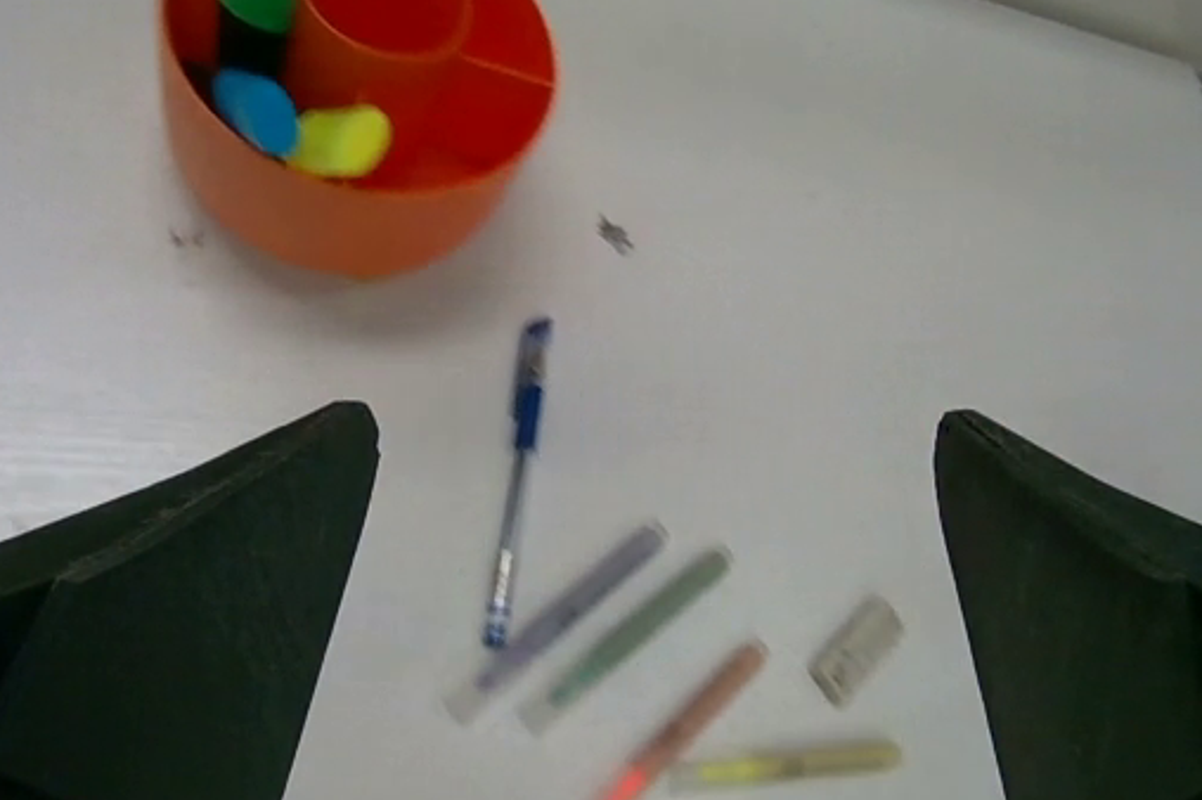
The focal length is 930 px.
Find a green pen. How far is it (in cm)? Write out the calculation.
Pixel: (649, 621)
Edge pixels: (525, 724), (726, 552)
Apparent size = √((726 − 525)² + (724 − 552)²) = 265 px
True size ≈ 11.8 cm
Depth = focal length × true size ÷ apparent size = 930 × 11.8 ÷ 265 = 41.4 cm
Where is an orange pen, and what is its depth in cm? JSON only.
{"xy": [722, 687], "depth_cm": 40.8}
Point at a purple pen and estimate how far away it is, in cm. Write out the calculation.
Pixel: (632, 552)
Edge pixels: (453, 712), (661, 526)
Apparent size = √((661 − 453)² + (712 − 526)²) = 279 px
True size ≈ 11.8 cm
Depth = focal length × true size ÷ apparent size = 930 × 11.8 ÷ 279 = 39.3 cm
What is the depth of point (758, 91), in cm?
57.9
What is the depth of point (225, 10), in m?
0.319
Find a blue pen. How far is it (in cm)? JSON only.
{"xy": [538, 332], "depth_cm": 43.8}
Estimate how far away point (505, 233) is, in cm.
45.8
